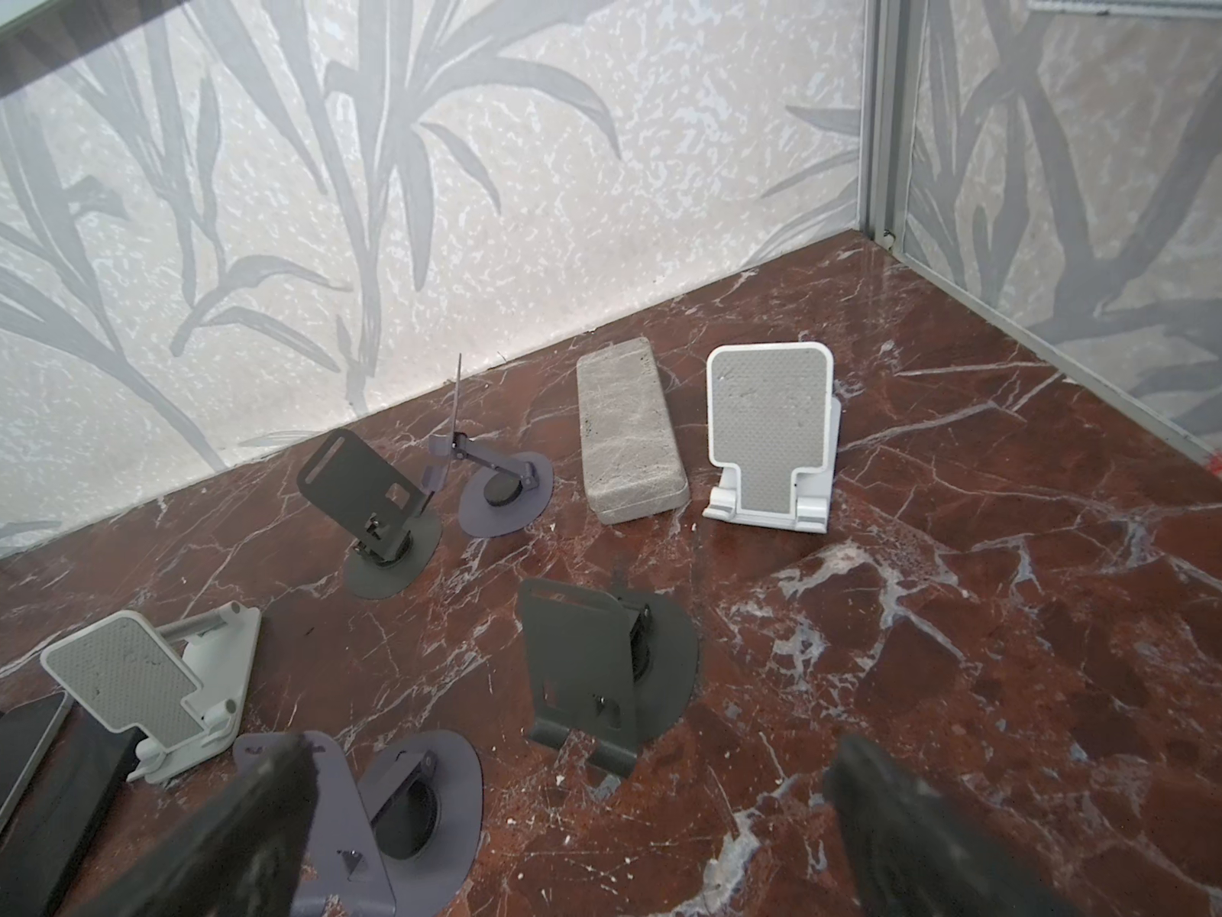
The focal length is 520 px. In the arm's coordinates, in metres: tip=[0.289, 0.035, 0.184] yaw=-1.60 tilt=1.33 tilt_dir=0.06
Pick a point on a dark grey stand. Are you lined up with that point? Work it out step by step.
Dark grey stand: at (612, 647)
Going straight down, the gripper lands: below the picture
Offset right in the picture ≈ -0.022 m
Offset up in the picture ≈ 0.085 m
Picture right, in the arm's axes = (cos(yaw), sin(yaw)) = (cos(-1.60), sin(-1.60)) = (-0.029, -1.000)
Picture up, in the arm's axes = (-sin(yaw), cos(yaw)) = (1.000, -0.029)
Move = offset right × picture right + offset up × picture up = -0.022 × (-0.029, -1.000) + 0.085 × (1.000, -0.029) = (0.086, 0.020) m
Goal = tip + move = (0.289, 0.035) + (0.086, 0.020) = (0.375, 0.055) m
Distance to move = √(0.086² + 0.020²) = 0.088 m
Lined up (within 0.02 m)? 0.088 ≥ 0.02, so no
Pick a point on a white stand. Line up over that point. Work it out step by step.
White stand: at (118, 666)
Going straight down, the gripper lands: below the picture
Offset right in the picture ≈ -0.330 m
Offset up in the picture ≈ 0.120 m
Picture right, in the arm's axes = (cos(yaw), sin(yaw)) = (cos(-1.60), sin(-1.60)) = (-0.029, -1.000)
Picture up, in the arm's axes = (-sin(yaw), cos(yaw)) = (1.000, -0.029)
Move = offset right × picture right + offset up × picture up = -0.330 × (-0.029, -1.000) + 0.120 × (1.000, -0.029) = (0.130, 0.327) m
Goal = tip + move = (0.289, 0.035) + (0.130, 0.327) = (0.419, 0.362) m
Distance to move = √(0.130² + 0.327²) = 0.352 m
Lined up to begin with (within 0.02 m)? 0.352 ≥ 0.02, so no
